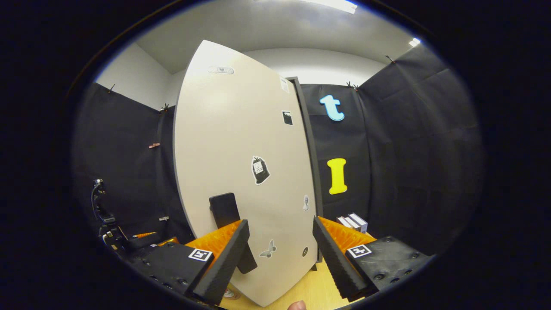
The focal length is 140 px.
1. What depth does the camera see pixel (x=361, y=94) at? Answer in m. Round it. Reply in plain English.
The distance between the lens and pixel (x=361, y=94) is 1.06m.
2. What's the length of the vector from pixel (x=332, y=132) to pixel (x=353, y=192)? Answer in m. Round it. Reply in plain English.
A straight line from pixel (x=332, y=132) to pixel (x=353, y=192) would be 0.62m long.
3. Tell me how far into the scene pixel (x=353, y=192) sits, measured from the camera. Answer in m. Round it. Reply in plain English.
Relative to the camera, pixel (x=353, y=192) sits at a depth of 1.05m.
